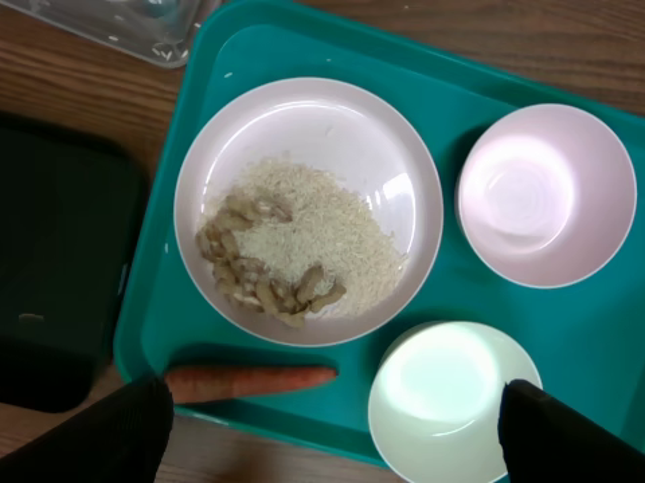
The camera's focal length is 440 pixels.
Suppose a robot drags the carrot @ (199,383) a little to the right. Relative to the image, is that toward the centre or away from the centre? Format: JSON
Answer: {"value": "toward the centre"}
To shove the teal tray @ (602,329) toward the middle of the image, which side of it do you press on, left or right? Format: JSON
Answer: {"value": "right"}
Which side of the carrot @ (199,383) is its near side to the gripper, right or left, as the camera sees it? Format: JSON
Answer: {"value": "right"}
